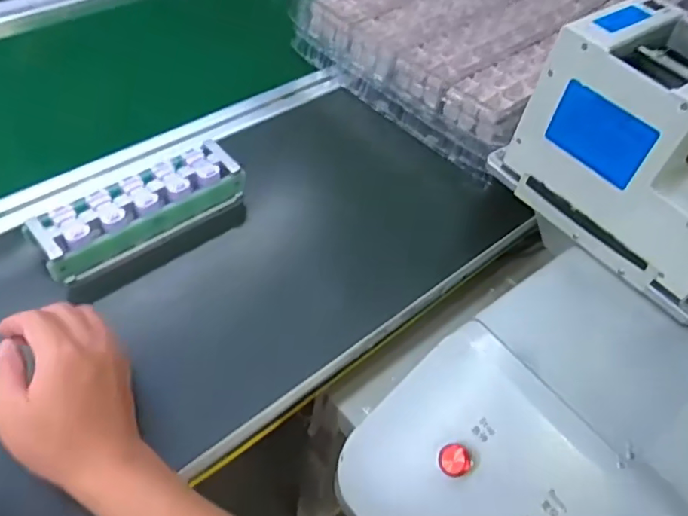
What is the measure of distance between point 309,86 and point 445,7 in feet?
0.73

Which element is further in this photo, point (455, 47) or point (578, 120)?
point (455, 47)

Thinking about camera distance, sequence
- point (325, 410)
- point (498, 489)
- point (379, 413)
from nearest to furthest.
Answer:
point (498, 489) → point (379, 413) → point (325, 410)

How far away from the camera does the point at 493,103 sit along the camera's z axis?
63.6 centimetres

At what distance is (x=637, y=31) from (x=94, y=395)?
0.51 metres

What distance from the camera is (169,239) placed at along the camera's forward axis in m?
0.55

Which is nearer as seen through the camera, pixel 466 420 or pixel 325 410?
pixel 466 420

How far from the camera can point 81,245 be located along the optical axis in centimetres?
49.0

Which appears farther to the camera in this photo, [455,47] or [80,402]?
[455,47]

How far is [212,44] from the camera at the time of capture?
36.10 inches

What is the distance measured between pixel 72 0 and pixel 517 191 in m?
0.69

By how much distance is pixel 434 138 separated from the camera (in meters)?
0.68

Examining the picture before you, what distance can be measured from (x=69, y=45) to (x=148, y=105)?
0.431ft

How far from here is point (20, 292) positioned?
543 mm

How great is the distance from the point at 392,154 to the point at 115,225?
16.13 inches

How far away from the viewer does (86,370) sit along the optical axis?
37.2 centimetres

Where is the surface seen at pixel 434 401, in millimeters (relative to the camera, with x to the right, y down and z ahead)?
(72, 116, 441)

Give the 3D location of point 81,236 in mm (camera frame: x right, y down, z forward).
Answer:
(-227, -17, 489)

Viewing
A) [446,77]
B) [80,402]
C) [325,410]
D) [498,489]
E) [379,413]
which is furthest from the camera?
[446,77]

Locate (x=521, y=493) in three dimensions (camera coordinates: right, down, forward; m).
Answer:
(0.130, 0.173, 0.399)

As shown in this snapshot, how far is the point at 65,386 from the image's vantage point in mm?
365

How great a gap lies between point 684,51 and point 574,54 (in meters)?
0.12

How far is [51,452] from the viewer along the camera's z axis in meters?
0.36
